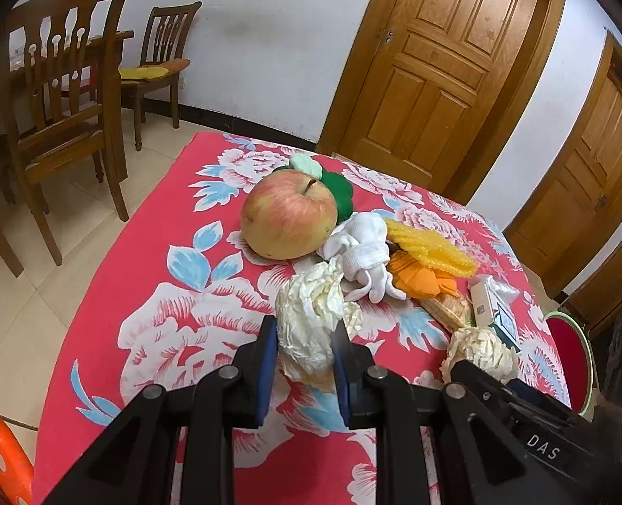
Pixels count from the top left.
<question>What's the distance to the spot at [196, 48] from the camera position? (Unit: millimeters) Number only.</question>
<answer>1155</answer>
<question>What's the z-distance of the cream crumpled paper at [309, 323] from the camera? (Unit: millimeters) Number only.</question>
<answer>98</answer>
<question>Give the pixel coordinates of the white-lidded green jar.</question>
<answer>Not in frame</answer>
<question>is there a red-yellow apple here</question>
<answer>Yes</answer>
